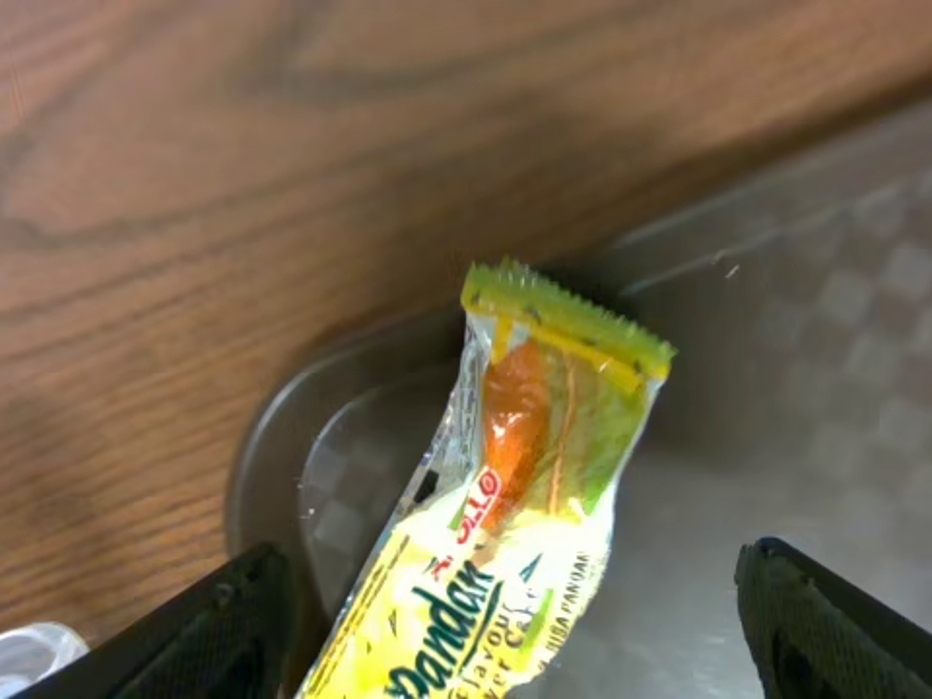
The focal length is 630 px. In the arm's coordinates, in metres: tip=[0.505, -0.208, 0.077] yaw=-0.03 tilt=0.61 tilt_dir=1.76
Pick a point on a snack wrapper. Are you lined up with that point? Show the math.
Snack wrapper: pixel (478, 581)
Going straight down, the gripper lands at: (538, 529)
Offset right in the picture ≈ -0.015 m
Offset up in the picture ≈ -0.012 m
Picture right, in the arm's axes = (cos(yaw), sin(yaw)) = (cos(-0.03), sin(-0.03)) = (1.000, -0.030)
Picture up, in the arm's axes = (-sin(yaw), cos(yaw)) = (0.030, 1.000)
Move = offset right × picture right + offset up × picture up = -0.015 × (1.000, -0.030) + (-0.012) × (0.030, 1.000) = (-0.015, -0.012) m
Target = tip + move = (0.505, -0.208) + (-0.015, -0.012) = (0.490, -0.220) m
Length of the move = √((-0.015)² + (-0.012)²) = 0.019 m
Lined up (within 0.02 m)? 0.019 < 0.02, so yes
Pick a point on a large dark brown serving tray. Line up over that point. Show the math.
Large dark brown serving tray: pixel (884, 294)
Going straight down, the gripper lands at: (538, 529)
Offset right in the picture ≈ 0.087 m
Offset up in the picture ≈ 0.059 m
Picture right, in the arm's axes = (cos(yaw), sin(yaw)) = (cos(-0.03), sin(-0.03)) = (1.000, -0.030)
Picture up, in the arm's axes = (-sin(yaw), cos(yaw)) = (0.030, 1.000)
Move = offset right × picture right + offset up × picture up = 0.087 × (1.000, -0.030) + 0.059 × (0.030, 1.000) = (0.089, 0.056) m
Target = tip + move = (0.505, -0.208) + (0.089, 0.056) = (0.594, -0.152) m
Length of the move = √(0.089² + 0.056²) = 0.105 m
Lined up before moving (within 0.02 m)? 0.105 ≥ 0.02, so no
